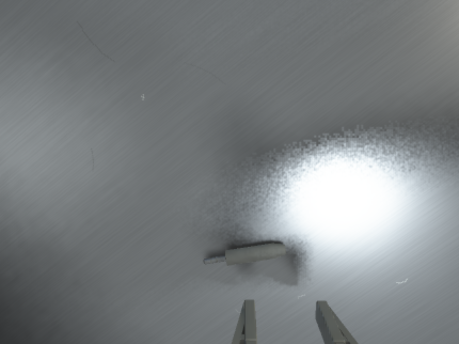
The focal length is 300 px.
The plug: how far above or below the gripper axis, as the wrist camera sees it? [centimetres] Answer: 2.2 cm up
Shift needed to aim at the surface at [147, 92], excluding any forward motion? [centimetres] Answer: 7.8 cm to the left, 11.5 cm up
How far is the plug displaced sideways from the gripper fingers? [centimetres] Answer: 1.8 cm to the left
How far does the TCP still need to travel forward to reach the level of the plug? [centimetres] Answer: about 2.1 cm
